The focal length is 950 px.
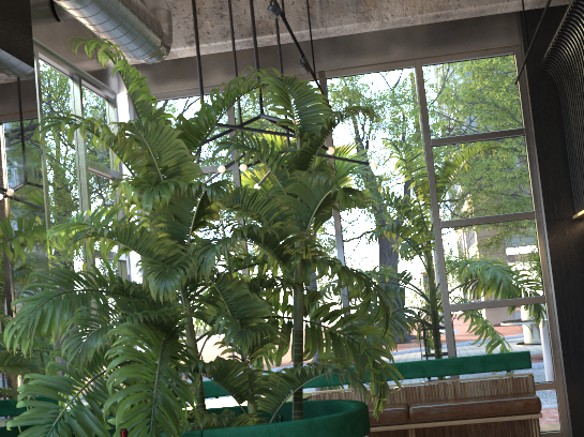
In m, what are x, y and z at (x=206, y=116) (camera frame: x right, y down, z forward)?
(-0.56, -0.67, 6.19)

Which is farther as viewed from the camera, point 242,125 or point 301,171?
point 242,125

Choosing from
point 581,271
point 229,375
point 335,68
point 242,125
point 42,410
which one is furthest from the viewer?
point 335,68

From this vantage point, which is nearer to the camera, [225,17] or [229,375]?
[229,375]

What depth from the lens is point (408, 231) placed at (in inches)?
368

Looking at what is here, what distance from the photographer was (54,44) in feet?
26.1

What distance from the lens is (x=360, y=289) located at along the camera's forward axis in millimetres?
5692

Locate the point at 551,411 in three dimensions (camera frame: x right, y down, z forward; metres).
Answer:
(2.45, 1.83, 9.02)

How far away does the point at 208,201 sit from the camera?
18.9ft

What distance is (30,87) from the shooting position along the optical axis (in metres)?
6.49

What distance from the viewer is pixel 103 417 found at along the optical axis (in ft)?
16.1

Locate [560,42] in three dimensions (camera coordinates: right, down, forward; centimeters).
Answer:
(227, -149, 805)

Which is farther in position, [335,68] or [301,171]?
[335,68]

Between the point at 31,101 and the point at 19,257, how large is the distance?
1148 millimetres

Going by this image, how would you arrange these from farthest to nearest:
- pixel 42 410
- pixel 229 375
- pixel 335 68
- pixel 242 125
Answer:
pixel 335 68
pixel 242 125
pixel 229 375
pixel 42 410

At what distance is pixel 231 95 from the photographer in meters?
6.64

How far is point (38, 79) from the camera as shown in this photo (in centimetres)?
763

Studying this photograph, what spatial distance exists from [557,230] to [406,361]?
6.24 ft

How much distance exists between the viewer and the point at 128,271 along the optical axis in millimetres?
9409

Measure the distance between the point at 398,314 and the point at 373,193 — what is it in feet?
3.99

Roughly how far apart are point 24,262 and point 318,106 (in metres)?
2.12

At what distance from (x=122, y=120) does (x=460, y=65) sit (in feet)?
11.2

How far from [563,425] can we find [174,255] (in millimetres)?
4826
